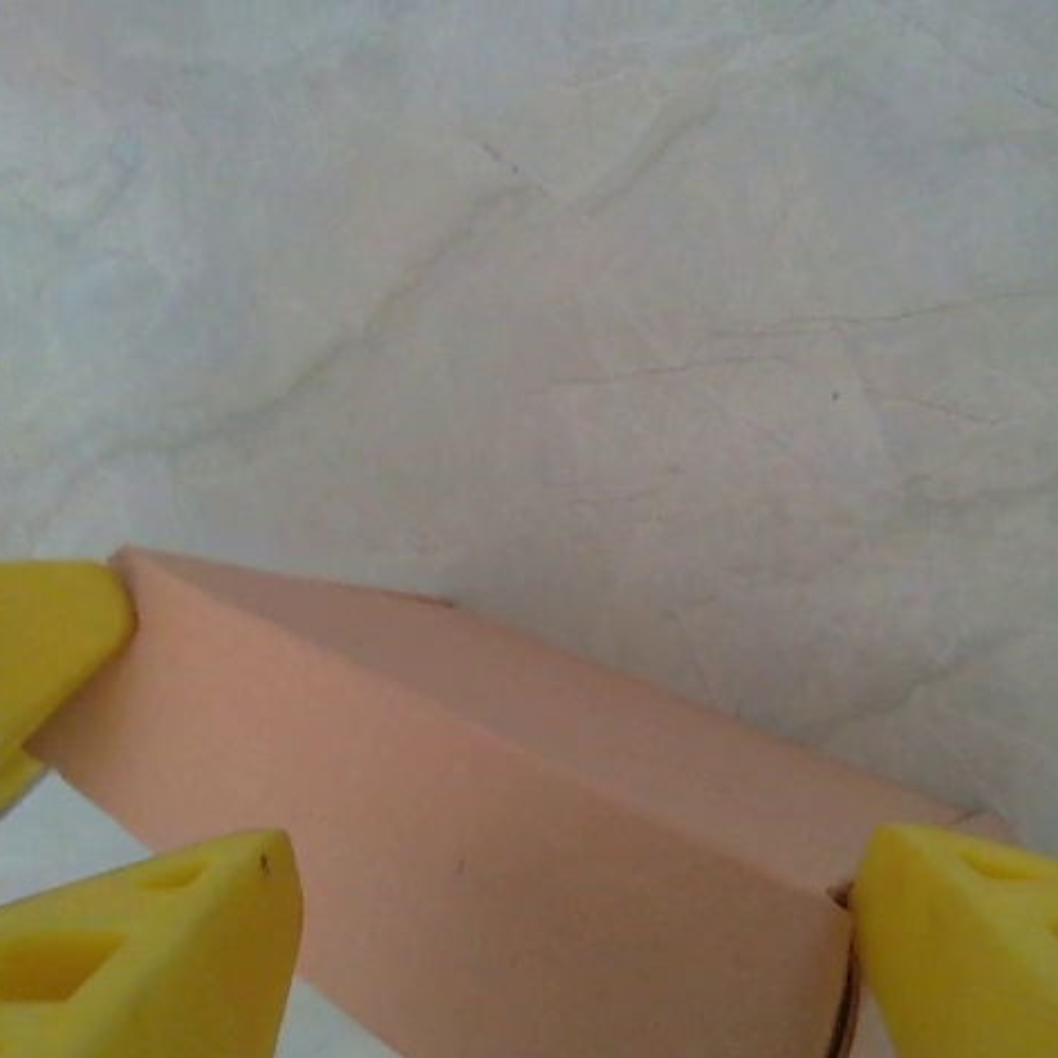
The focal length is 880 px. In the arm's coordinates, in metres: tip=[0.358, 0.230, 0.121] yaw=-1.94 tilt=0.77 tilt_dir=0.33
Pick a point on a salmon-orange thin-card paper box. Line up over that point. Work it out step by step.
Salmon-orange thin-card paper box: pixel (570, 873)
Where the gripper would land: (635, 849)
Gap right in the picture ~ -0.008 m
Gap up in the picture ~ -0.004 m
Picture right, in the arm's axes = (cos(yaw), sin(yaw)) = (cos(-1.94), sin(-1.94)) = (-0.361, -0.933)
Picture up, in the arm's axes = (-sin(yaw), cos(yaw)) = (0.933, -0.361)
Move = gap right * picture right + gap up * picture up = -0.008 * (-0.361, -0.933) + (-0.004) * (0.933, -0.361) = (-0.001, 0.009) m
Target = tip + move = (0.358, 0.230) + (-0.001, 0.009) = (0.357, 0.239) m
Distance to move = sqrt((-0.001)**2 + 0.009**2) = 0.009 m
Lined up to begin with (within 0.02 m)? 0.009 < 0.02, so yes
